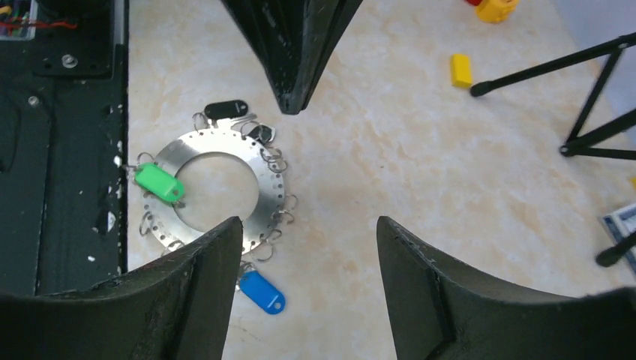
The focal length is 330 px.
To crop the black tag at pixel (232, 109) out of the photo while keeping the blue-tagged key at pixel (257, 288), which edge should you trim from: top or bottom?
top
If the photo were rotated 180 degrees, which side of the blue-tagged key at pixel (257, 288) would the green-tagged key at pixel (153, 179) be on, left or right?
right
A gripper heading camera-left to come level with the blue-tagged key at pixel (257, 288) halts here. Which error is this, overshot or stopped short?
stopped short
